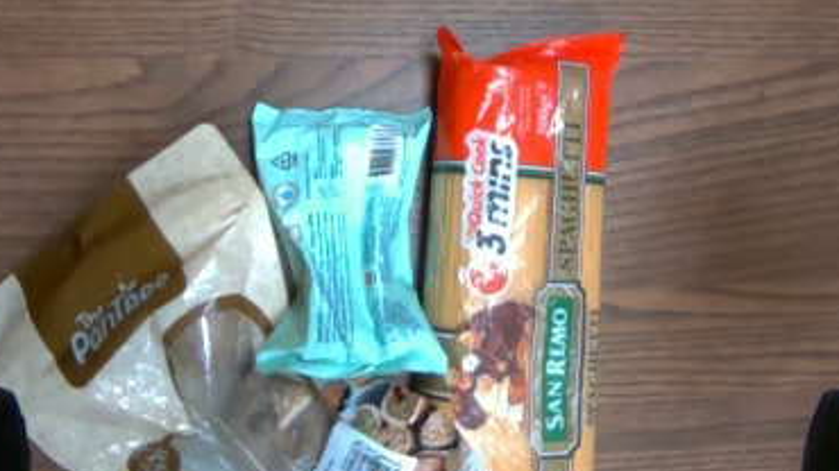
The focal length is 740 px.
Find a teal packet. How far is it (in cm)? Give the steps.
Location: (339, 157)
Endpoints: (346, 110), (351, 377)
Size in pixels = √((351 − 346)² + (377 − 110)²) = 267 px
Physical size ≈ 12.3 cm
Depth = focal length × physical size ÷ size in pixels = 740 × 12.3 ÷ 267 = 34.1 cm
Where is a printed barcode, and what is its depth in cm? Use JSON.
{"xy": [368, 467], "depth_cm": 30.9}
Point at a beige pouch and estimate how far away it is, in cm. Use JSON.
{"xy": [116, 331], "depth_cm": 30.9}
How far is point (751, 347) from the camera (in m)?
0.389
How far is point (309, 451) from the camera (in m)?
0.316
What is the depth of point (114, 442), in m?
0.316
